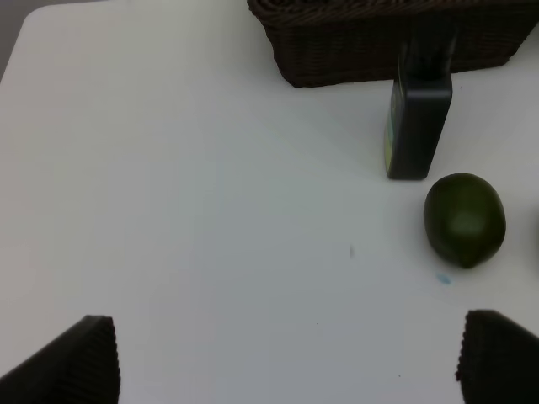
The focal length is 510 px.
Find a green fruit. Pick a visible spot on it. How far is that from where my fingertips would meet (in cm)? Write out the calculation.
Where the fingertips would meet: at (288, 329), depth ≈ 12.4 cm
Green fruit: at (463, 214), depth ≈ 37.1 cm
Ahead = object depth - fingertip depth = 37.1 - 12.4 = 24.7 cm
Right of the fingertips ≈ 13.3 cm
Down from the fingertips ≈ -2.4 cm
Straight-line distance = √(ahead² + right² + down²) = √(24.7² + 13.3² + (-2.4)²) = 28.2 cm
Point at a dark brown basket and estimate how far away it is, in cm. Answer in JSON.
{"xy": [328, 42], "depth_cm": 46.1}
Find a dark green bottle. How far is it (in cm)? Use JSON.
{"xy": [422, 96], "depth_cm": 36.8}
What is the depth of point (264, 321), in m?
0.377
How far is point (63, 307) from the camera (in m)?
0.390
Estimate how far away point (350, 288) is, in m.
0.390
